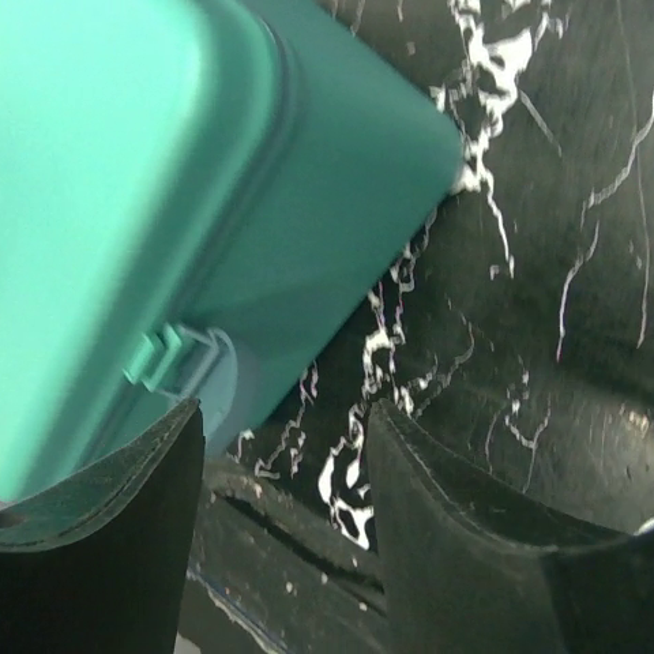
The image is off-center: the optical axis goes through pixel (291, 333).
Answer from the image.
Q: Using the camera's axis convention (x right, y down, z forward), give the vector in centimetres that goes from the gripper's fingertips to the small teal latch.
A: (-3.7, -1.2, 4.9)
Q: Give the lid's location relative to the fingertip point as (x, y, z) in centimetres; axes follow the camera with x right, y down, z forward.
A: (-4.5, -8.1, 1.1)
